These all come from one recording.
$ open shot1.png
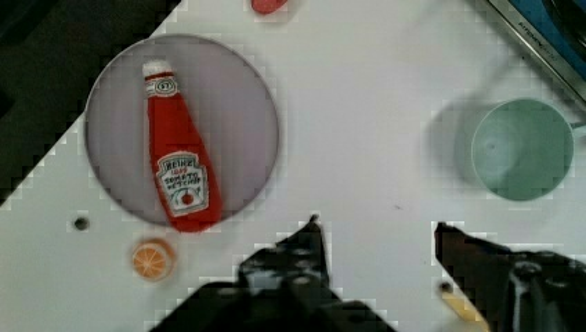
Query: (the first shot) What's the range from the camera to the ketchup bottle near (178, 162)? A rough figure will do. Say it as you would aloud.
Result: fifty-one centimetres
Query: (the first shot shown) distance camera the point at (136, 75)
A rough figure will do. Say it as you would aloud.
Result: fifty-five centimetres
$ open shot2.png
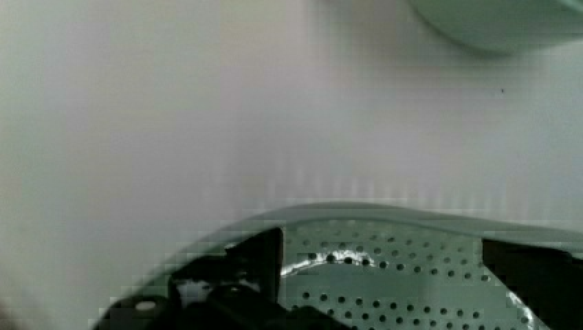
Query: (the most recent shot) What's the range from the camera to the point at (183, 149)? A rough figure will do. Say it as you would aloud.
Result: twenty centimetres
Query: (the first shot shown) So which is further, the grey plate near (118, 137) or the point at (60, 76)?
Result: the point at (60, 76)
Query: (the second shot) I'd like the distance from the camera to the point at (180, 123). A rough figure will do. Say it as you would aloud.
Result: twenty centimetres
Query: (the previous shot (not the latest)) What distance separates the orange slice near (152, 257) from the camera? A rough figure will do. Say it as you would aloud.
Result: fifty-five centimetres
